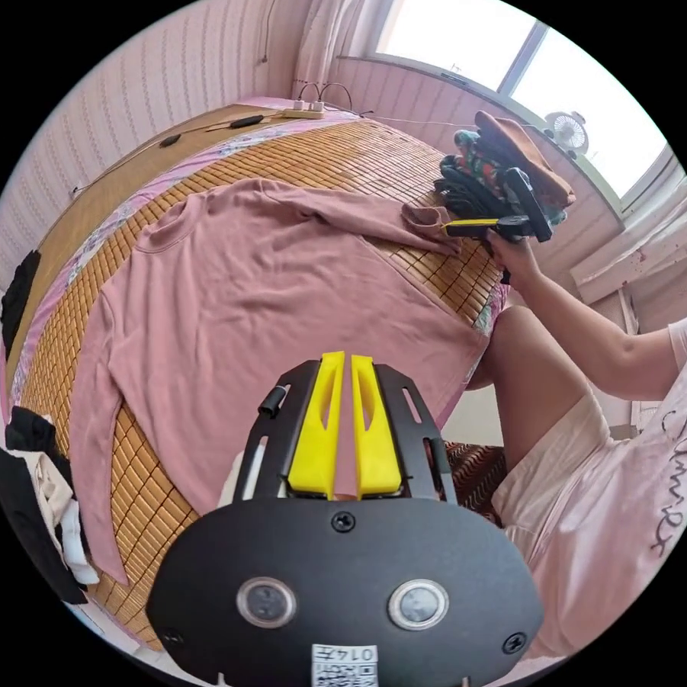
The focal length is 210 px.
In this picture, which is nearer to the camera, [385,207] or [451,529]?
[451,529]

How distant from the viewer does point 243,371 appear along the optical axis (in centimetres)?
27.1

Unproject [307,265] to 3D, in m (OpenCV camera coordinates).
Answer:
(-0.059, -0.127, 0.337)

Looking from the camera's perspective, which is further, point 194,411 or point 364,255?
point 364,255

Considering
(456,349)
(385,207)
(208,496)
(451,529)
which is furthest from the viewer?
(385,207)

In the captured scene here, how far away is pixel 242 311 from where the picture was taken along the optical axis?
0.984ft

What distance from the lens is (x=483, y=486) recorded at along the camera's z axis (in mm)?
330

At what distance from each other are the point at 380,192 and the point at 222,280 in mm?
410

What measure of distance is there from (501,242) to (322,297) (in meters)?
0.30

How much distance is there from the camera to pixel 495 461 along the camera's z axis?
367 mm

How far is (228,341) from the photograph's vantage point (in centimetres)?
28.2

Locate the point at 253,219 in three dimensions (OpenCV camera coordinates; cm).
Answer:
(-17.5, -24.1, 35.8)

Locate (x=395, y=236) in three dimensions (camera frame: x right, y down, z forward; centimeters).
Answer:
(9.6, -20.3, 37.2)

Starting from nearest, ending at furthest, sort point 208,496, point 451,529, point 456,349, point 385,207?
point 451,529 → point 208,496 → point 456,349 → point 385,207

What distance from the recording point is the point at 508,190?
31.5 cm

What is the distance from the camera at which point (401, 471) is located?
0.202 feet

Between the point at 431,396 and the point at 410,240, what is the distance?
0.29 m

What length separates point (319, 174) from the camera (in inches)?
17.72

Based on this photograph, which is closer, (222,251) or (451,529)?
(451,529)

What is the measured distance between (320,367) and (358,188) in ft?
1.68

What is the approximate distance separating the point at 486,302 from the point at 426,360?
21.1 centimetres

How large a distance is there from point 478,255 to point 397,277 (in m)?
0.25

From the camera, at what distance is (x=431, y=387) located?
11.46 inches
